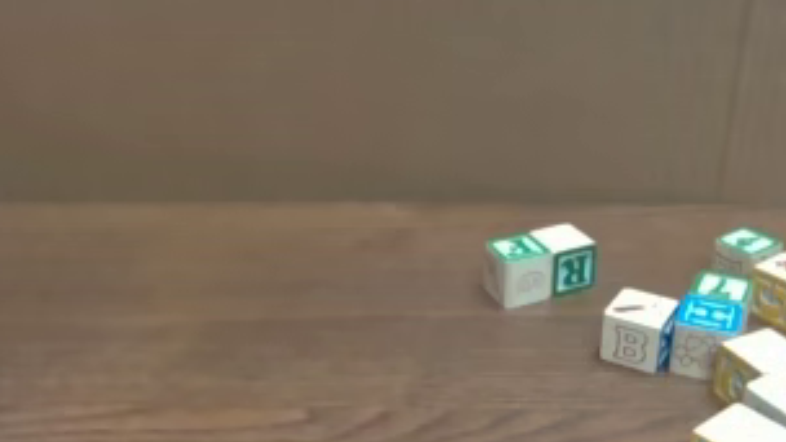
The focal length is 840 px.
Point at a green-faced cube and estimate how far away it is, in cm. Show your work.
Position in the image: (572, 249)
Edges: (558, 227), (580, 287)
Size in pixels = √((580 − 558)² + (287 − 227)²) = 64 px
True size ≈ 3.8 cm
Depth = focal length × true size / size in pixels = 840 × 3.8 / 64 = 49.9 cm
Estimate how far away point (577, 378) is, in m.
0.424
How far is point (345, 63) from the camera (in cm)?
59.6
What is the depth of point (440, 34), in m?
0.579
